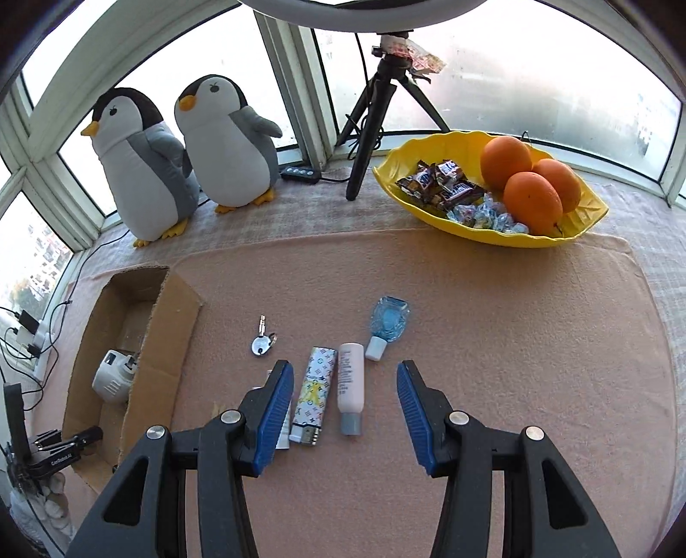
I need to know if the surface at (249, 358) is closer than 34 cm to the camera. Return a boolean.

true

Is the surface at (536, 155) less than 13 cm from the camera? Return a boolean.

false

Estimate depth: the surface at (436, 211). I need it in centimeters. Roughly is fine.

27 cm

